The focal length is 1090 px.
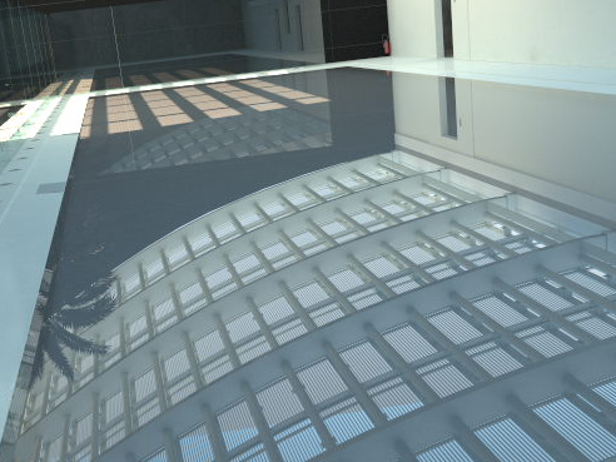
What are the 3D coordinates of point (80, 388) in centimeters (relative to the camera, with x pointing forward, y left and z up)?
(559, 118, -81)

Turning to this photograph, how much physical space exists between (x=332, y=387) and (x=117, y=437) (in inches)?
42.2

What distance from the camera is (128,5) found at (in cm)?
3811

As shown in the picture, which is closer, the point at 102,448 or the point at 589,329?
the point at 102,448

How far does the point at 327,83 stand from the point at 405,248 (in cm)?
2193

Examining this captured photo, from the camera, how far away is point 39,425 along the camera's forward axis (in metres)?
5.09

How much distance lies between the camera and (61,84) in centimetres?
3811

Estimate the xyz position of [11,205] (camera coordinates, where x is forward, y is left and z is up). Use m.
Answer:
(12.59, 3.38, 0.28)

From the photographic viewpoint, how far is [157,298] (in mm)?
7436

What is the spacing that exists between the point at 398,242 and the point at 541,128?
22.6 ft

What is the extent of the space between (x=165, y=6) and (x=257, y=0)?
3.10 meters

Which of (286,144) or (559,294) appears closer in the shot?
(559,294)

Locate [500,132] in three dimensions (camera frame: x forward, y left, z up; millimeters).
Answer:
(14877, -2518, 1258)

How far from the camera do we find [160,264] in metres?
8.55

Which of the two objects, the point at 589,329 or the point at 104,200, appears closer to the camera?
the point at 589,329

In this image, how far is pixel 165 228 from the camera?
10.2 meters

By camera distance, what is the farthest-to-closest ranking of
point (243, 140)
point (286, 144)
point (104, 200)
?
1. point (243, 140)
2. point (286, 144)
3. point (104, 200)

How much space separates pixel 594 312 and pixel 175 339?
2.37 meters

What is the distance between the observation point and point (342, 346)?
19.3 ft

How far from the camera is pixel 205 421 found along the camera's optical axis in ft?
16.1

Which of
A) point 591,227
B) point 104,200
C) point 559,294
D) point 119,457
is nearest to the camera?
point 119,457

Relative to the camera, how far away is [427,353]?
5.61 metres

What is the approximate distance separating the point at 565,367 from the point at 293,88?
24.5 m
